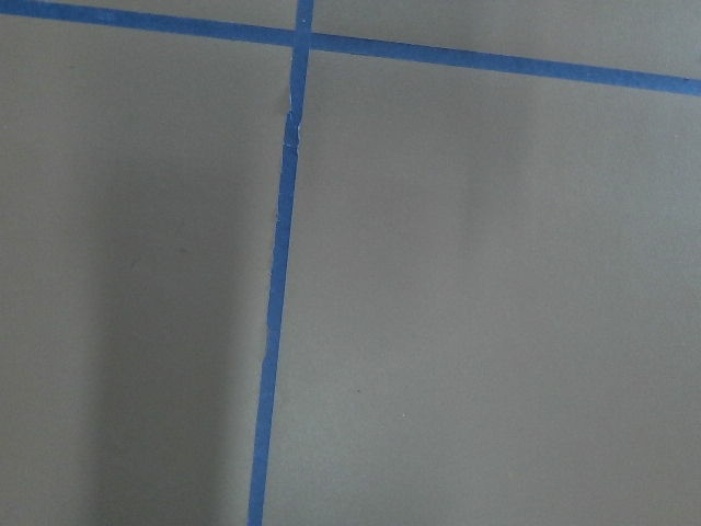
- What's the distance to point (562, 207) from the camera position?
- Approx. 13.0 in
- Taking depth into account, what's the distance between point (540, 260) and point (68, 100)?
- Approx. 12.4 in
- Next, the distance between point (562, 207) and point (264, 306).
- Approx. 8.0 in
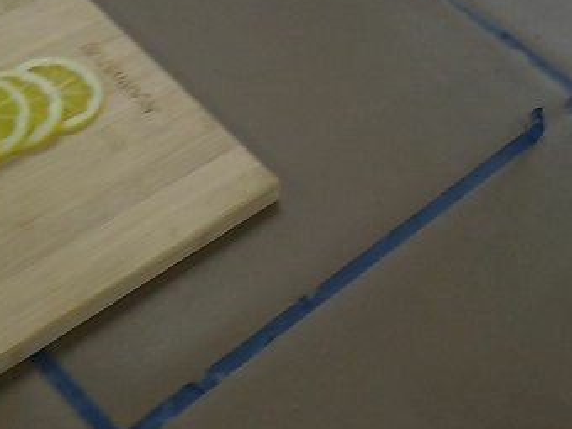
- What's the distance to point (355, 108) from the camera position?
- Approx. 20.2 in
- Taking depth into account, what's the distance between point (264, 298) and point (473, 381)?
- Approx. 5.0 in
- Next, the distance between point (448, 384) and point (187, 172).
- Approx. 7.7 in
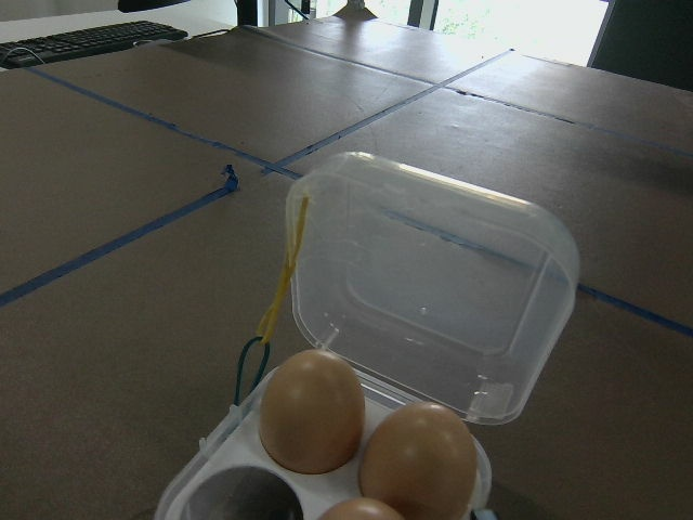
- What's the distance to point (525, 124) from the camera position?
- Approx. 26.4 in
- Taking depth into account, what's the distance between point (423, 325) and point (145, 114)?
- Approx. 18.5 in
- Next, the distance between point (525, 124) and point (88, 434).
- Approx. 24.6 in
